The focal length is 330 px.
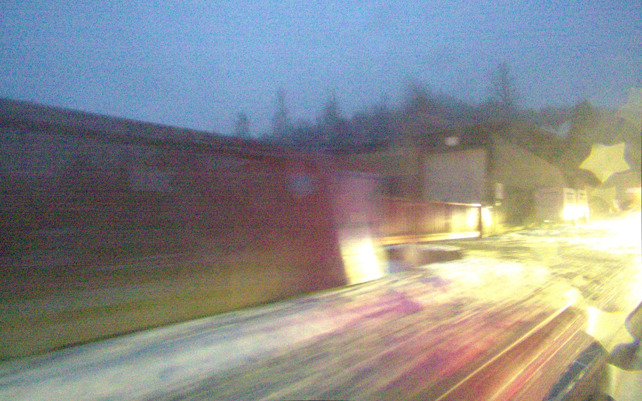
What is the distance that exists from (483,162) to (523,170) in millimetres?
4291

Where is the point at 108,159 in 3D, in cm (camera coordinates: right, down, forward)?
(-193, -33, 308)

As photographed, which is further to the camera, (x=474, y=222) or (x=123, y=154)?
(x=474, y=222)

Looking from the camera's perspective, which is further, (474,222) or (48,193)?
(474,222)

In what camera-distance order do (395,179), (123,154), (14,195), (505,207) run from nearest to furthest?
(14,195) → (123,154) → (505,207) → (395,179)

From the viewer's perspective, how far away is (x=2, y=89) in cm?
262

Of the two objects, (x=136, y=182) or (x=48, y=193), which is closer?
(x=48, y=193)

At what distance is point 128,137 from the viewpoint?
10.6 feet

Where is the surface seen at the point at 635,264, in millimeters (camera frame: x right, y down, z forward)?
(7435, 1517, 7753)

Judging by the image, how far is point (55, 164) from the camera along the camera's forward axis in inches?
113

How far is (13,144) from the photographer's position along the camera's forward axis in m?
2.69

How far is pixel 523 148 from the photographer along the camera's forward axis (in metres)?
20.2

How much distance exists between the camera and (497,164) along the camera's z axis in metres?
17.1

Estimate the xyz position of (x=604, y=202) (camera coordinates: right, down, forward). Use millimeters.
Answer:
(30243, 617, 34904)

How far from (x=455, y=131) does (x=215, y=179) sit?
57.7ft

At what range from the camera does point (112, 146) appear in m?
3.14

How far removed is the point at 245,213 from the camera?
4.00m

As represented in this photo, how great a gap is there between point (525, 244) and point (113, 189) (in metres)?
13.4

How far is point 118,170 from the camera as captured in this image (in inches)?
125

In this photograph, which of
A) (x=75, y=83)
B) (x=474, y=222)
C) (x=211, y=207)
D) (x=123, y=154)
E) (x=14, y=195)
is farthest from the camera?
(x=474, y=222)

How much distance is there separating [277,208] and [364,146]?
64.2 ft

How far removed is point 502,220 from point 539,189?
19.2 feet

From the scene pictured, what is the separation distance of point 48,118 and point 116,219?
98 centimetres
